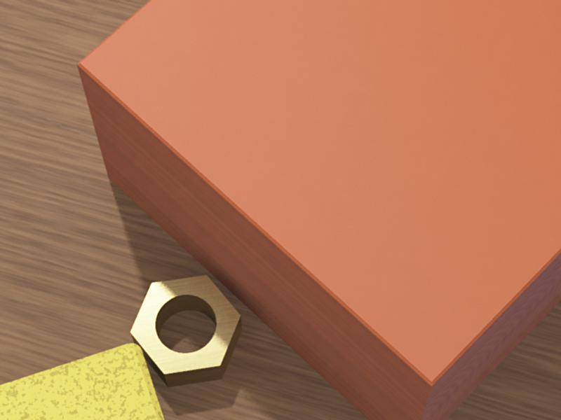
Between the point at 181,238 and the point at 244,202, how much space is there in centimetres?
8.6

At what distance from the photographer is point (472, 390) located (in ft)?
1.744

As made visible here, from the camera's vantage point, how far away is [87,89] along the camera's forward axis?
0.496 m

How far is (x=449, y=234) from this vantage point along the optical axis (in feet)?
1.514

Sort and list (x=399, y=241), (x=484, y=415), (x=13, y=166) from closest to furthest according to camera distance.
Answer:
(x=399, y=241)
(x=484, y=415)
(x=13, y=166)

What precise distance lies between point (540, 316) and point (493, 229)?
0.275 ft

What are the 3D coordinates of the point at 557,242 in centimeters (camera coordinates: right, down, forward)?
(8.0, 0.9, 46.0)

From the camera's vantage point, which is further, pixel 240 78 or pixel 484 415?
pixel 484 415

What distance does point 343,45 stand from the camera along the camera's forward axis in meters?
0.484

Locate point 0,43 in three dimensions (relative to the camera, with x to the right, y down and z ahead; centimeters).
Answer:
(-10.4, -6.2, 58.8)

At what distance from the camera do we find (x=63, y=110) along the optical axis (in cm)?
57.8

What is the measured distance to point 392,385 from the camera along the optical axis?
0.477 metres

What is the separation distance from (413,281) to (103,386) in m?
0.112

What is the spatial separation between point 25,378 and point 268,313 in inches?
3.28

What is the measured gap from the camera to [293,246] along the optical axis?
46.0cm

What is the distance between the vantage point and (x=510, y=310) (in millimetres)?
463

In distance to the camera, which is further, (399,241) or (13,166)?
(13,166)

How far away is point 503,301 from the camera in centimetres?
45.4

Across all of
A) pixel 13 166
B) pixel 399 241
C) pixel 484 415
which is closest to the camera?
pixel 399 241

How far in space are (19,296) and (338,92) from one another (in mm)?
146

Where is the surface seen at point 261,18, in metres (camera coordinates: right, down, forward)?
(-0.006, -0.059, 0.488)

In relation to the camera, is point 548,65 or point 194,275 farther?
point 194,275
